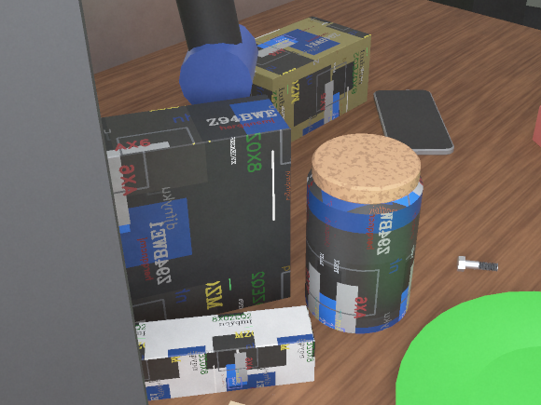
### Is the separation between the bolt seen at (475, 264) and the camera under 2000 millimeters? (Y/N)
Y

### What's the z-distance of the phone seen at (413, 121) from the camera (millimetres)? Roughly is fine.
Approximately 876 millimeters.

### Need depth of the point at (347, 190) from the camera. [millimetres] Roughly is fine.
It's about 510 millimeters away.

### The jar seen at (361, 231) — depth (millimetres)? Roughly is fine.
I'd say 522 millimeters.

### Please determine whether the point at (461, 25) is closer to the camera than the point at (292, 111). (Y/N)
N

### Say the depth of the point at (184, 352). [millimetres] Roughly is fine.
516 millimeters from the camera.

